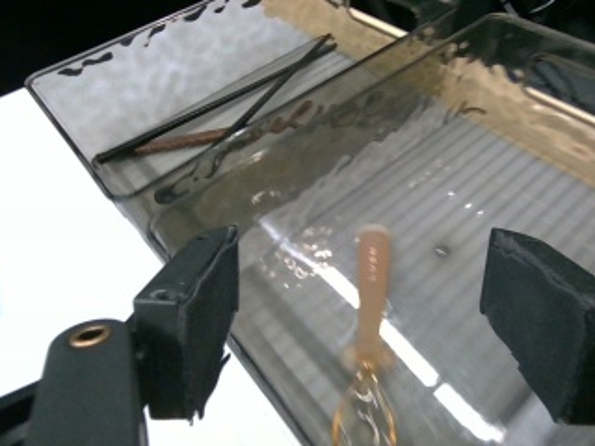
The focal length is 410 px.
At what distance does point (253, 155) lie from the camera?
8.22 inches

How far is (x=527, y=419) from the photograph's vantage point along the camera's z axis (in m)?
0.179

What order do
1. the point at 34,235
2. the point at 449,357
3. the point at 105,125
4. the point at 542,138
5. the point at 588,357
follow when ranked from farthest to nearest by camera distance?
the point at 105,125 > the point at 34,235 > the point at 542,138 > the point at 449,357 > the point at 588,357

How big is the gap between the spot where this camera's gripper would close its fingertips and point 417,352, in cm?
12.1

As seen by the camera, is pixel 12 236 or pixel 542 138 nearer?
pixel 542 138

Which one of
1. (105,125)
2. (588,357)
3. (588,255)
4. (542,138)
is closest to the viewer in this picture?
(588,357)

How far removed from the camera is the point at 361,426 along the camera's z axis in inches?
7.46

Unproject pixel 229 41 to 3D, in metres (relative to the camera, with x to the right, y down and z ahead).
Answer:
(-0.058, -0.157, 0.352)

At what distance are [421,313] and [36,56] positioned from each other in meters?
0.501

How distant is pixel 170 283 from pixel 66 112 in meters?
0.287

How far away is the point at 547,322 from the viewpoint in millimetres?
74

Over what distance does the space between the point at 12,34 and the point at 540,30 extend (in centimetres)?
51.8

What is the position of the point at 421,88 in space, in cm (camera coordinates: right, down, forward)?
(8.1, -8.8, 25.8)

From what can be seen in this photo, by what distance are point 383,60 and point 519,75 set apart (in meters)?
0.101

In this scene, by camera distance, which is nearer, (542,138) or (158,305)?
(158,305)

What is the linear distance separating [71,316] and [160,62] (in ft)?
0.658

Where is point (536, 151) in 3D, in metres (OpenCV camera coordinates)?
(0.170, -0.051, 0.277)

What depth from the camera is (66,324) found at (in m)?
0.249

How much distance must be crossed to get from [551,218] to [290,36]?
28.2cm

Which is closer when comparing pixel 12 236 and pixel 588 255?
pixel 588 255

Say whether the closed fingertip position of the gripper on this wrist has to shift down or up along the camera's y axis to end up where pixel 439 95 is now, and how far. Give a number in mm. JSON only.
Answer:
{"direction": "up", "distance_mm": 96}

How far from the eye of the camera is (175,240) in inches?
7.55

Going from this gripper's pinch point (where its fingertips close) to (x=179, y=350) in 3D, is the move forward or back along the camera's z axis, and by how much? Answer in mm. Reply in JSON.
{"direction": "back", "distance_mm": 43}

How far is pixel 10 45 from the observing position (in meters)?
0.461

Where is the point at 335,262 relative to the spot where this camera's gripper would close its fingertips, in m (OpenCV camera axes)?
(0.008, 0.018, 0.134)

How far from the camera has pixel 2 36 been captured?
0.457 meters

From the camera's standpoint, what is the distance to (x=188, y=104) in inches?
14.29
